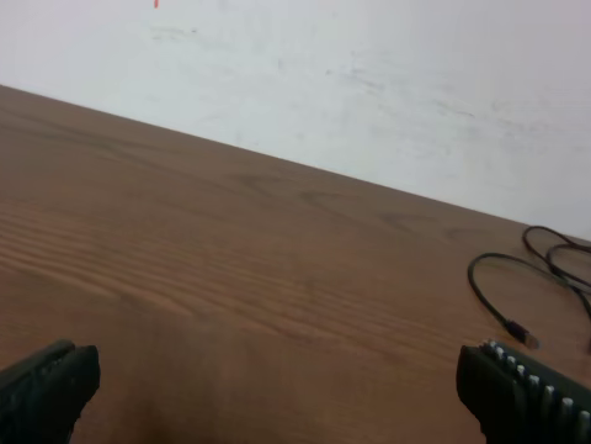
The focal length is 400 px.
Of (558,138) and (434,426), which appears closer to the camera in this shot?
(434,426)

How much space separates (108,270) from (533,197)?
62.4 centimetres

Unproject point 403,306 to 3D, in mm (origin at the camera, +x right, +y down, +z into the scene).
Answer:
(106, 83, 399)

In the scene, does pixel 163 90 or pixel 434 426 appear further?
pixel 163 90

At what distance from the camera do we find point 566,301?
49.2 centimetres

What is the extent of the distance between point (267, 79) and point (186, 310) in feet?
1.201

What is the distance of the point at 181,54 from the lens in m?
0.547

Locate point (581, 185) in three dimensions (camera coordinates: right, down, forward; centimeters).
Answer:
(44.3, -5.6, 62.9)

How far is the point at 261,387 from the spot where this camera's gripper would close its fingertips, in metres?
0.203

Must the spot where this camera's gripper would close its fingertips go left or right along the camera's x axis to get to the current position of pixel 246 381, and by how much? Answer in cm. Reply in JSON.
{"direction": "left", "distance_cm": 3.0}

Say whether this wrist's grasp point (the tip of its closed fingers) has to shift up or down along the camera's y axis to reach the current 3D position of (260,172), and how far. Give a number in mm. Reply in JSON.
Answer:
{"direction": "up", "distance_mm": 104}

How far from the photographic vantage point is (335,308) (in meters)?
0.368

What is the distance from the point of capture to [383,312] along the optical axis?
0.382m

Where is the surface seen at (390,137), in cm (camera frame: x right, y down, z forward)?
(14.1, -12.5, 59.9)

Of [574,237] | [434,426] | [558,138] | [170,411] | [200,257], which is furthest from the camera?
[574,237]

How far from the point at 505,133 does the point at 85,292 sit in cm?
58.0

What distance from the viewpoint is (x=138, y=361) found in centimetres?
26.8

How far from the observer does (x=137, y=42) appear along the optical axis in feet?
1.770

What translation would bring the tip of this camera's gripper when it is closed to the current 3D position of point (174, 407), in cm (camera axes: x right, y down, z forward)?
(-7.3, 8.4, 15.4)

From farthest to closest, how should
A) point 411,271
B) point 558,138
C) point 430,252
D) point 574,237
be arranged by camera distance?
point 574,237 → point 558,138 → point 430,252 → point 411,271

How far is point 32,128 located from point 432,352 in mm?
529

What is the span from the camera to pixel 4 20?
0.529 m

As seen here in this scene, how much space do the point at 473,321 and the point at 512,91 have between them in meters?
0.340

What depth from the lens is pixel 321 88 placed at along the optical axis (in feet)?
1.855

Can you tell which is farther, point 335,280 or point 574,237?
point 574,237

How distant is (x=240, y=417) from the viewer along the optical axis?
256 millimetres

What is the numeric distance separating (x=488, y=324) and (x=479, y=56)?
13.86 inches
